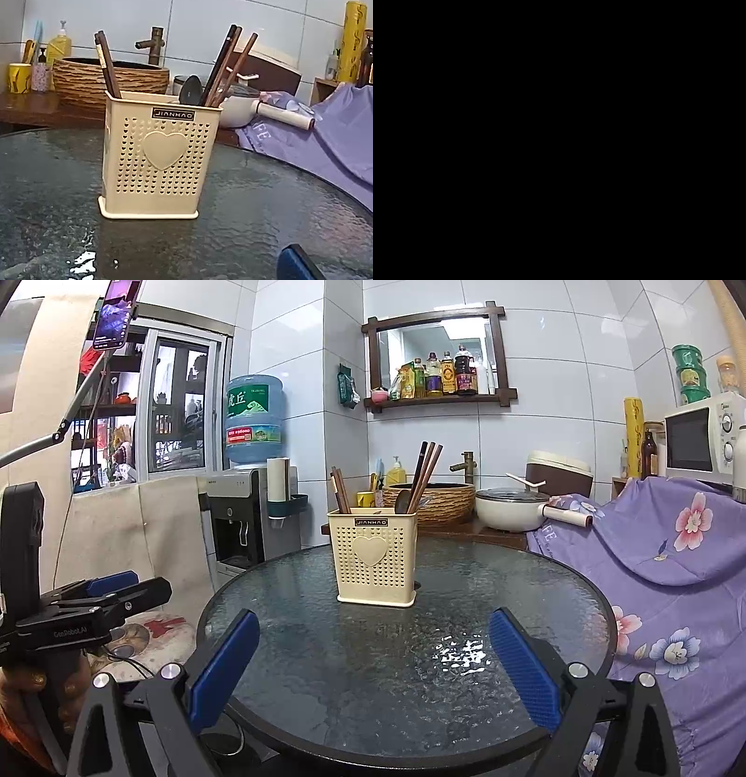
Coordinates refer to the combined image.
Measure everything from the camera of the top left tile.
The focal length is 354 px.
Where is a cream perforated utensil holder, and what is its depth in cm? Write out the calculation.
Location: (158, 158)
Edges: (103, 153), (208, 162)
Size in the image = √((208 - 103)² + (162 - 153)²) = 105 px
Physical size ≈ 13.7 cm
Depth = focal length × physical size / size in the image = 354 × 13.7 / 105 = 46.2 cm
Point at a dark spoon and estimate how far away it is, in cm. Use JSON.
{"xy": [189, 92], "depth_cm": 47.3}
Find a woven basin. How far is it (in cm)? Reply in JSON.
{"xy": [78, 83], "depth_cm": 101.3}
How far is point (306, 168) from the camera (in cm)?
92.3
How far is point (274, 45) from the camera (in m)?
1.395
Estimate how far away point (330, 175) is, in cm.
87.8
